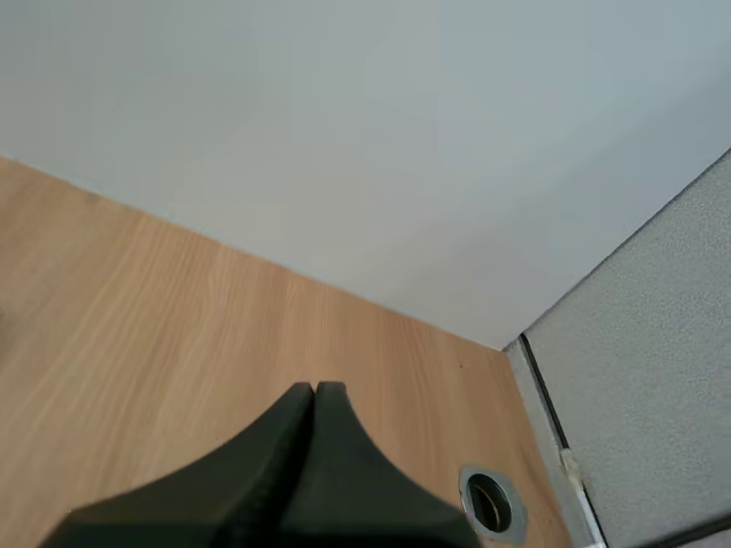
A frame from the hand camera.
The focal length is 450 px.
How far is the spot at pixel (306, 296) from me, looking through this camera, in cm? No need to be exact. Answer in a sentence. The spot at pixel (306, 296) has a depth from the camera of 51 cm.
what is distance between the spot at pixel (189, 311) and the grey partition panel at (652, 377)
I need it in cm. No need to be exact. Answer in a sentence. The distance from the spot at pixel (189, 311) to the grey partition panel at (652, 377) is 46 cm.
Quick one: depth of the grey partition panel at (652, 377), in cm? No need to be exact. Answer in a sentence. The range from the camera to the grey partition panel at (652, 377) is 45 cm.
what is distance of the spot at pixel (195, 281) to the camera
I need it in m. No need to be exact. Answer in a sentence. The camera sees the spot at pixel (195, 281) at a depth of 0.44 m.
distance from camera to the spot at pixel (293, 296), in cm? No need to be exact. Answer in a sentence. The camera is separated from the spot at pixel (293, 296) by 50 cm.
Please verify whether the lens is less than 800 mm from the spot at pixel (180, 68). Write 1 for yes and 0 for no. 1
